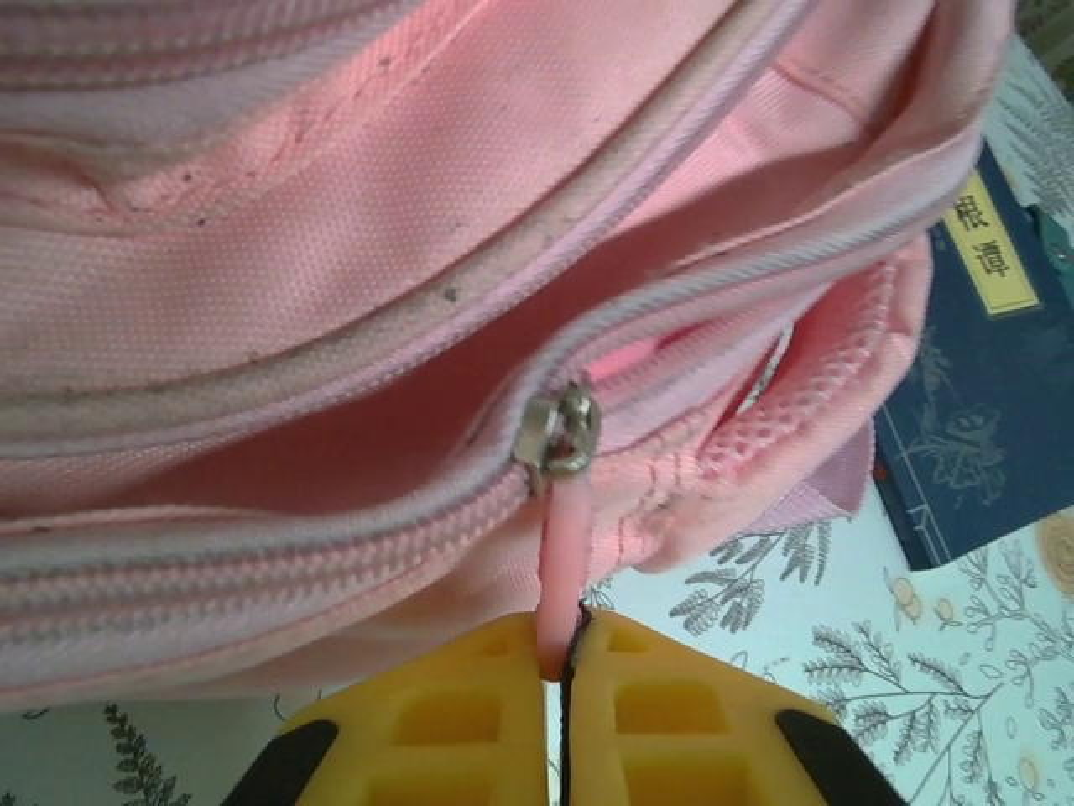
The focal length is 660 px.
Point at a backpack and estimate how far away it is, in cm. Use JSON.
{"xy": [420, 318], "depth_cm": 7.7}
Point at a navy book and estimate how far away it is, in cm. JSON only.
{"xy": [975, 432], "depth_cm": 23.8}
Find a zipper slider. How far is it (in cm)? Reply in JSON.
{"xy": [557, 437], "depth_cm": 8.2}
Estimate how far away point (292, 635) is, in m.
0.079
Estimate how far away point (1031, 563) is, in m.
0.247
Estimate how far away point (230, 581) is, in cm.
7.1
